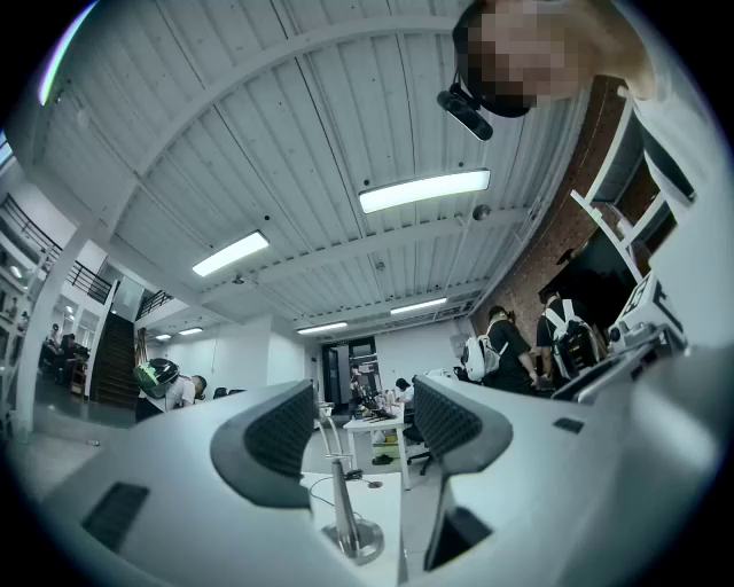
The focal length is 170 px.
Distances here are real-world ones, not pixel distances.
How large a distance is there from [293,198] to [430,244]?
6.795 feet

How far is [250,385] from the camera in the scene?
115.22 inches

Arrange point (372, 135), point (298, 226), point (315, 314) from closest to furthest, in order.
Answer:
point (372, 135)
point (298, 226)
point (315, 314)

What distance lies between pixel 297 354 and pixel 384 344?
2.384 meters

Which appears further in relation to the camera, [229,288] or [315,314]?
[315,314]

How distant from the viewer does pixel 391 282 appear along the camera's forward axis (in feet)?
11.279

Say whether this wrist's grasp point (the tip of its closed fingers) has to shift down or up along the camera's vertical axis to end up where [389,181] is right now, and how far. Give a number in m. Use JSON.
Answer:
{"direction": "up", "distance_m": 1.269}

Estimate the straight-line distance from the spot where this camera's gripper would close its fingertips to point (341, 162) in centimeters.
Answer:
188.5

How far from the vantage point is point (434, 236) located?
2.213 meters

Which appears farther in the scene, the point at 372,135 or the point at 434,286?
the point at 434,286

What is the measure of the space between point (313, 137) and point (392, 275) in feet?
8.161

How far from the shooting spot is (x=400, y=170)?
5.133 ft

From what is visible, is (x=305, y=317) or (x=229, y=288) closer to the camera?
(x=229, y=288)

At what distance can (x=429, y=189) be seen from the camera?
1.401m

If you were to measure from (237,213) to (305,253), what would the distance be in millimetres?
1050

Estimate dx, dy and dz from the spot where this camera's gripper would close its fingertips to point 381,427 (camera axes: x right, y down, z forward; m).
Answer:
(0.134, 1.286, 1.380)

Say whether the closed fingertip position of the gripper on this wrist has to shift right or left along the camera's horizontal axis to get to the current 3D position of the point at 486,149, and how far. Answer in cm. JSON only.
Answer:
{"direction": "right", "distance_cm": 125.5}

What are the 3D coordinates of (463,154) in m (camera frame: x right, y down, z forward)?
(1.032, -1.499, 1.410)

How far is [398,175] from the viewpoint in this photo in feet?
5.318

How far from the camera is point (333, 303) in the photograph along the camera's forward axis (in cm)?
383.8

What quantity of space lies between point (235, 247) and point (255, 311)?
2485 mm

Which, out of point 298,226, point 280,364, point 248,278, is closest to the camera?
point 298,226

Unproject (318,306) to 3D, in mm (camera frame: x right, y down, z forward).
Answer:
(-1121, 289, 3884)

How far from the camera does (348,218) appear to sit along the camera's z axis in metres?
2.046

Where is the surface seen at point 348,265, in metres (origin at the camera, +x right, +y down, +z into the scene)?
(-0.313, -0.472, 2.802)

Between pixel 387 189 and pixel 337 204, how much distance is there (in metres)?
0.712

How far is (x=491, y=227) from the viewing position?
2341 mm
